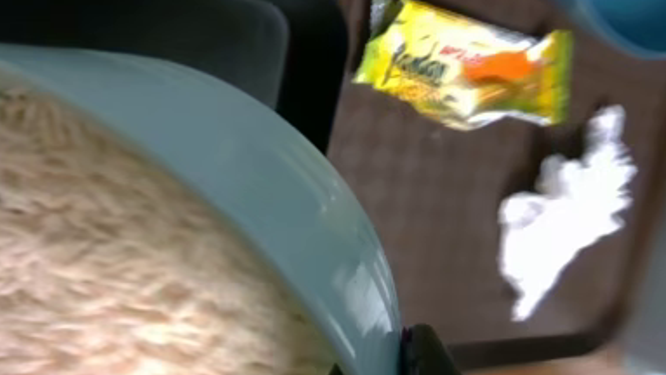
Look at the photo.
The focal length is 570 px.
- Quick one: depth of point (529, 296)? Round it. Tell me briefly.
- About 36 cm from the camera.
- Work out how far point (562, 61) is from the camera's viewpoint. Round it. Tell me briefly.
- The camera is 31 cm from point (562, 61).
- depth of point (517, 230)
Round it. Tell me briefly.
- About 34 cm from the camera.
- please estimate depth for point (419, 238)
Round it. Tell me briefly.
- Approximately 32 cm.
- I need to know which of point (251, 278) and point (552, 115) is farther from the camera. Tell me briefly.
- Point (552, 115) lies farther out.
- Please give distance of point (552, 115) from point (233, 297). Round it. Tell me briefly.
- Just about 26 cm.
- For this image, determine the depth of point (233, 297). Round it. Tell me briefly.
- 11 cm.
